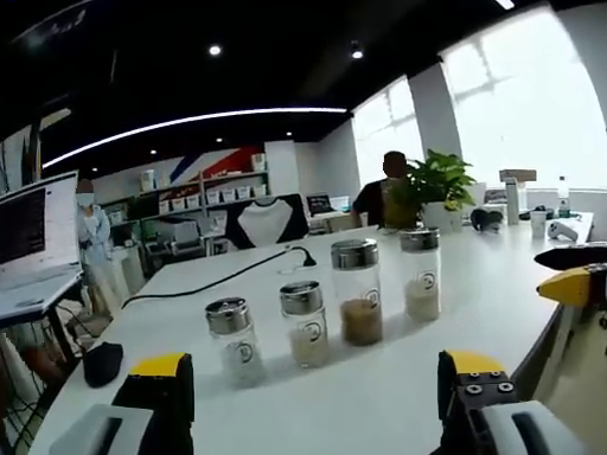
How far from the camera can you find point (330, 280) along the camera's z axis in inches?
21.84

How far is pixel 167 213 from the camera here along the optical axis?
15.400 feet

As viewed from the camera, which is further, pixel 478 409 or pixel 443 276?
pixel 443 276

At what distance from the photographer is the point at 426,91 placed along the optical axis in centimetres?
255.9

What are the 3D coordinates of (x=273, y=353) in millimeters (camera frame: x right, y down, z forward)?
(-40, 156, 282)

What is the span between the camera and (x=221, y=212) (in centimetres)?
497.9

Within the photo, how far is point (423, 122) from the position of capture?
2.747 metres

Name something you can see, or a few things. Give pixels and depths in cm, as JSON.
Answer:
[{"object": "white table", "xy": [321, 425], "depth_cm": 15.5}]

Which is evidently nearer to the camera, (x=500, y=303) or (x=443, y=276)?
(x=500, y=303)

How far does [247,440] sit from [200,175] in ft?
17.323

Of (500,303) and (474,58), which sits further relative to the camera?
(474,58)

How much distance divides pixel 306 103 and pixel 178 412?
479.6 cm

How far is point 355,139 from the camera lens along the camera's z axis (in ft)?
14.502

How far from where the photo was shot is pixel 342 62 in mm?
2906

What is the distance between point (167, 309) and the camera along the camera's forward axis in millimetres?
477

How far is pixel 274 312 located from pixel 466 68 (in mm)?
3093

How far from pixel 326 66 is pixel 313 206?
2087 millimetres

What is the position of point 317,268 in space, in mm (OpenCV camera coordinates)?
(37, 113, 685)
